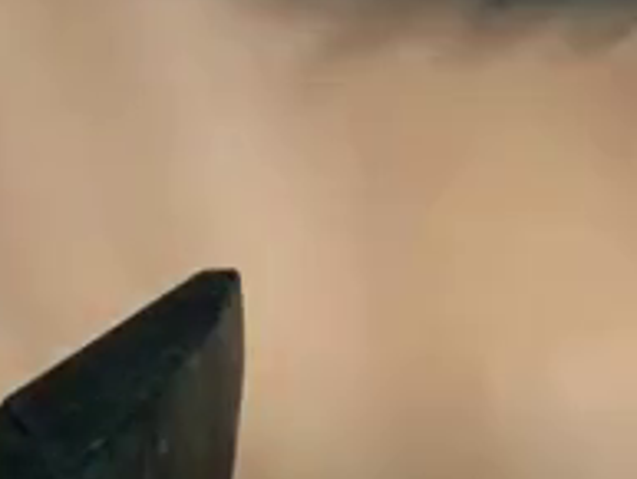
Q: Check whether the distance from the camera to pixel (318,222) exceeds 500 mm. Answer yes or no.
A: no
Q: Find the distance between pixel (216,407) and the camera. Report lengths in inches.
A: It's about 3.5 in away.
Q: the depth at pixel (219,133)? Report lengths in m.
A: About 0.262 m from the camera.
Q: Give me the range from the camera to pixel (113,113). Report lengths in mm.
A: Estimated at 268 mm.
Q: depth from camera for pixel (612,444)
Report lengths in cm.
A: It's roughly 25.5 cm from the lens.
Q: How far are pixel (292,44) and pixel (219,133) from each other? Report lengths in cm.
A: About 2.8 cm apart.
